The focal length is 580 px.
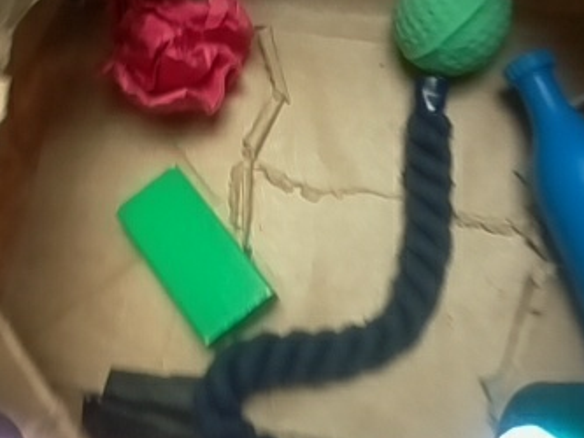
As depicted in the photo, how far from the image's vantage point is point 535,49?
21.7 centimetres

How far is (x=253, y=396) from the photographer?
0.20 meters

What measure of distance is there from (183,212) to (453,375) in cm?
11.0

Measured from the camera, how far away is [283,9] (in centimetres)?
23.3

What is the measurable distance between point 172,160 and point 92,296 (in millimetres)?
61

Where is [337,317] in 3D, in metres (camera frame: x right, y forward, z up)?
(0.016, 0.208, -0.035)

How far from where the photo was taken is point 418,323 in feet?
0.67

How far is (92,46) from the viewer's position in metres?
0.23

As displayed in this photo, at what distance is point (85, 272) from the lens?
213 mm

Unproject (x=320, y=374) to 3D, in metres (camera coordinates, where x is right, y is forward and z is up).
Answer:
(0.010, 0.199, -0.053)

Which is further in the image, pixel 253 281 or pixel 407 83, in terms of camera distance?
pixel 407 83

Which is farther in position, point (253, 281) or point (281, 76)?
point (281, 76)

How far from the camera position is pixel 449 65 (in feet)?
0.68

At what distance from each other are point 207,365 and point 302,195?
72mm

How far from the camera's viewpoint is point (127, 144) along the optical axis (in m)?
0.22

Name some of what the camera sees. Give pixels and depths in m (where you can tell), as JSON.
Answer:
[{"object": "green block", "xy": [195, 254], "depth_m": 0.194}, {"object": "dark rope", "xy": [409, 293]}]
